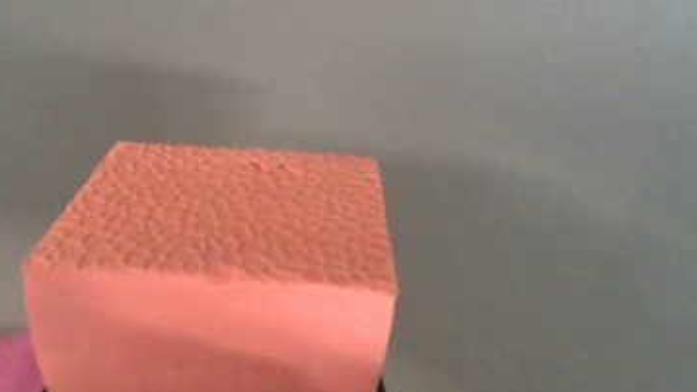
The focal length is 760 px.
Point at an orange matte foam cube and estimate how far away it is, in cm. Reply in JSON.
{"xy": [211, 285], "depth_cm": 11.2}
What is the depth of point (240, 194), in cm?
14.3
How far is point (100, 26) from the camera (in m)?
0.255
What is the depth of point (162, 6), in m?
0.251
